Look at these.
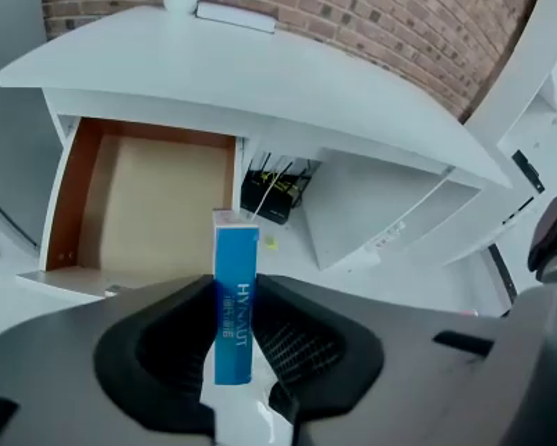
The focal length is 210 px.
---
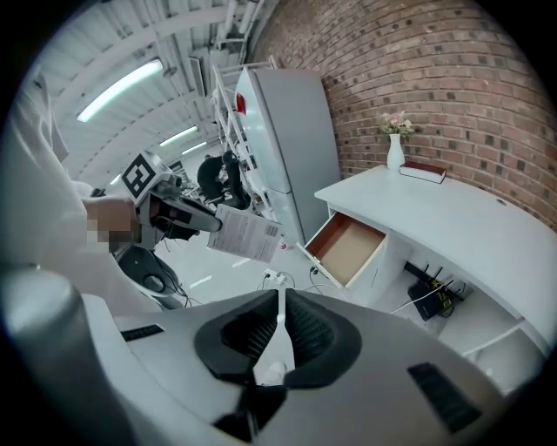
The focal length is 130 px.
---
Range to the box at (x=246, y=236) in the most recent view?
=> About 243 mm.
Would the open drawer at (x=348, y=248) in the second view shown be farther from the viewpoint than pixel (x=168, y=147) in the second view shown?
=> No
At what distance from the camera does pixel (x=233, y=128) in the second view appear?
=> 1486 mm or so.
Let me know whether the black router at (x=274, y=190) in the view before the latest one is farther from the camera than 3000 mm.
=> No
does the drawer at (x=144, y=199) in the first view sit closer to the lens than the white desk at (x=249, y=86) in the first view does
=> No
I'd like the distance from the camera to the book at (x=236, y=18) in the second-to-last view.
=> 400 mm from the camera.
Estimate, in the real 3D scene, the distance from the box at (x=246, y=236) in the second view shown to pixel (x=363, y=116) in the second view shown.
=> That's roughly 1146 mm.
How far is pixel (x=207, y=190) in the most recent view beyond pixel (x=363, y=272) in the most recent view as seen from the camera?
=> About 2305 mm further away.
